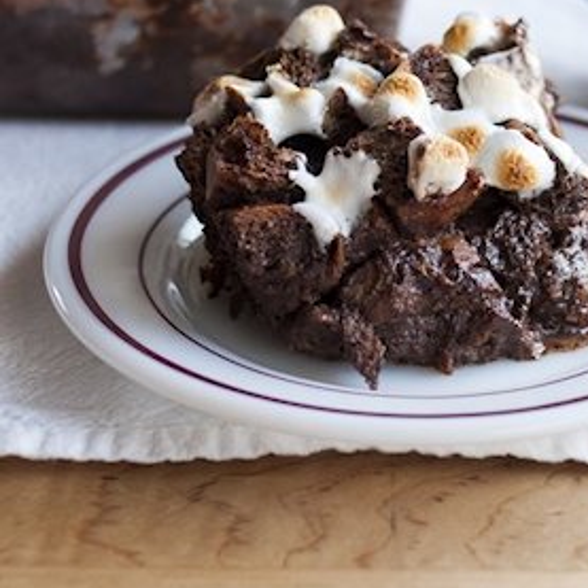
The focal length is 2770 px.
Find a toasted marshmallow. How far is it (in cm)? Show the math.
Position in the image: (336, 194)
Edge pixels: (313, 232), (364, 153)
Apparent size = sqrt((364 - 313)^2 + (232 - 153)^2) = 94 px
Real size: about 2.3 cm
Distance = focal length * real size / apparent size = 2770 * 2.3 / 94 = 67.8 cm
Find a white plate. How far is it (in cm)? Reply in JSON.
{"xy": [274, 385], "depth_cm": 66.6}
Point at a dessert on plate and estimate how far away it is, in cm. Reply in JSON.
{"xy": [400, 200], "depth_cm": 69.0}
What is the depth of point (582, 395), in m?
0.665
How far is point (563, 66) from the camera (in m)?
0.929
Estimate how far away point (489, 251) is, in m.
0.700
